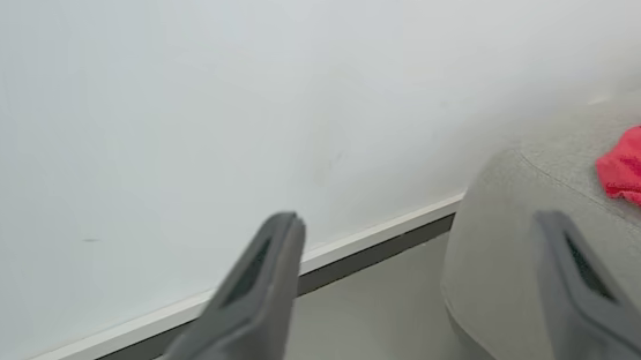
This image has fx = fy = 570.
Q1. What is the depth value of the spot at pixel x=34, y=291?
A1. The depth is 61.4 cm.

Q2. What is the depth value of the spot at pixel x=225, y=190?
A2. The depth is 68.5 cm.

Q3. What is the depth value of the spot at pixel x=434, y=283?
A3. The depth is 86.8 cm.

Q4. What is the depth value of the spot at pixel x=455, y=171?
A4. The depth is 92.1 cm.

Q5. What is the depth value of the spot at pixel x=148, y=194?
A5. The depth is 63.2 cm.

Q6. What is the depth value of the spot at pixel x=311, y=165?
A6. The depth is 73.9 cm.

